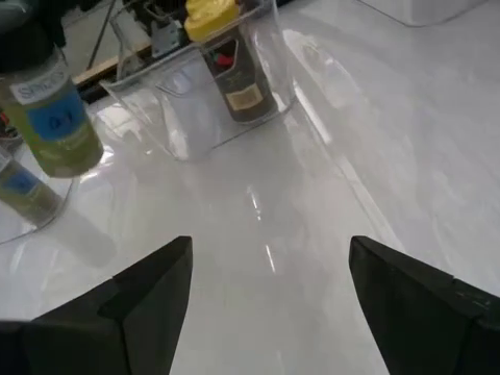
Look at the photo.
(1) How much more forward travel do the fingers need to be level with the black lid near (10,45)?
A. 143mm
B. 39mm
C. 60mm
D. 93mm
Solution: D. 93mm
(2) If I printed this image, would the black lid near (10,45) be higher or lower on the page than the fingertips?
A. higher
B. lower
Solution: A. higher
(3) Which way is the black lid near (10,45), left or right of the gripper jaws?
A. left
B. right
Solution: A. left
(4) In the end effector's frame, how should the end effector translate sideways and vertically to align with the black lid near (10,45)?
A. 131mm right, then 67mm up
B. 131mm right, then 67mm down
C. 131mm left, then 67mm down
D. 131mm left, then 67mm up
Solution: D. 131mm left, then 67mm up
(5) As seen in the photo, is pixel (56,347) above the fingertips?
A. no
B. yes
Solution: A. no
